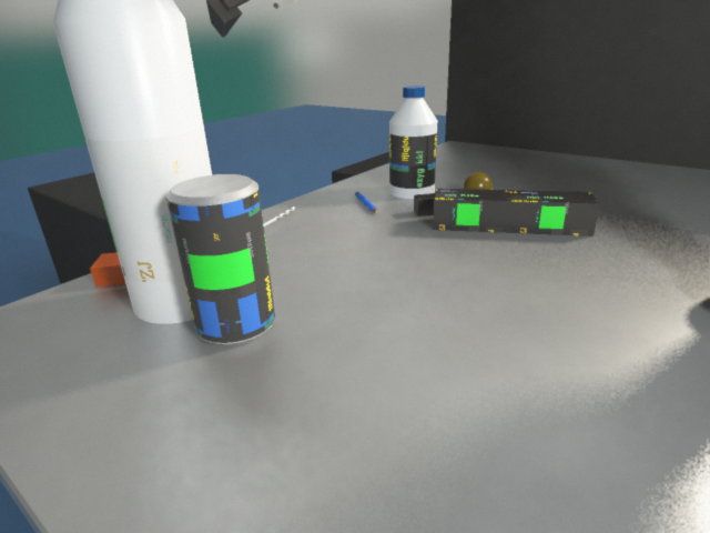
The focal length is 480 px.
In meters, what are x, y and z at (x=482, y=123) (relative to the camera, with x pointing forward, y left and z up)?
(0.977, -0.261, 0.293)

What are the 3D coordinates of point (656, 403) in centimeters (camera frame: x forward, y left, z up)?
(30.3, -19.2, -8.7)

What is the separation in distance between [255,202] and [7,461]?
0.219 meters

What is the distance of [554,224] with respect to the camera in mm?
547

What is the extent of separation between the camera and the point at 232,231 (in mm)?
336

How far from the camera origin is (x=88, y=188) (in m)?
1.700

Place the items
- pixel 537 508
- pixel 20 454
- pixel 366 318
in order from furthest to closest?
pixel 366 318
pixel 20 454
pixel 537 508

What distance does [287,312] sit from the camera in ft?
1.373

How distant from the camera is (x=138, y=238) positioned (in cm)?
37.4

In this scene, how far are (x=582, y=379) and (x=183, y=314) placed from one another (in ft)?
1.037

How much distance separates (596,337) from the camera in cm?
37.0

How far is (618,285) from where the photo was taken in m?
0.440

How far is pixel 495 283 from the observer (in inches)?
17.81

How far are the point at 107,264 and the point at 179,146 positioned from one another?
7.20 inches

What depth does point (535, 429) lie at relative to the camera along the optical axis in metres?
0.288

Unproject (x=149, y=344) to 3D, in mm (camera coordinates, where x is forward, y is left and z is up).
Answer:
(382, 165, -63)

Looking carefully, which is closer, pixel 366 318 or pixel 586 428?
pixel 586 428

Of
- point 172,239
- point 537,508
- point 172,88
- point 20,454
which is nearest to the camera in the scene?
point 537,508

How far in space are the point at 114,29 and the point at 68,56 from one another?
0.043m

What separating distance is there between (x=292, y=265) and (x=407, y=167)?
0.258 metres

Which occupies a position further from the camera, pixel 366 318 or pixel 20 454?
pixel 366 318

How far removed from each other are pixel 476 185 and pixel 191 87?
40.5 centimetres
